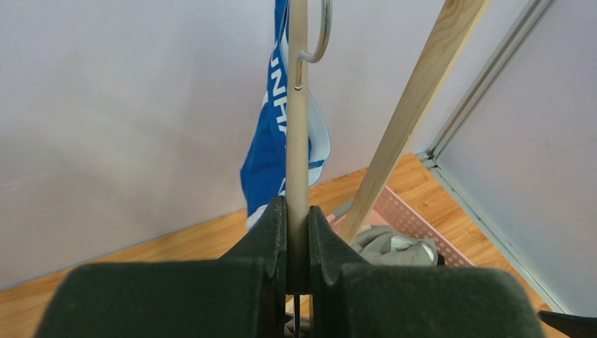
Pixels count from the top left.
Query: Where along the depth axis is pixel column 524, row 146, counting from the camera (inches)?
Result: 26.2 inches
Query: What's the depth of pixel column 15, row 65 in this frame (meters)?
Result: 0.280 meters
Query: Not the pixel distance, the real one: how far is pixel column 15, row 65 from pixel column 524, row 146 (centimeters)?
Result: 85.2 centimeters
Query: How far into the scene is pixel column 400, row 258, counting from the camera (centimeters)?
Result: 52.3 centimeters
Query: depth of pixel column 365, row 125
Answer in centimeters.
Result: 63.1 centimeters
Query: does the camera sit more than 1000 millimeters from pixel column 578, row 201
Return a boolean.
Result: false
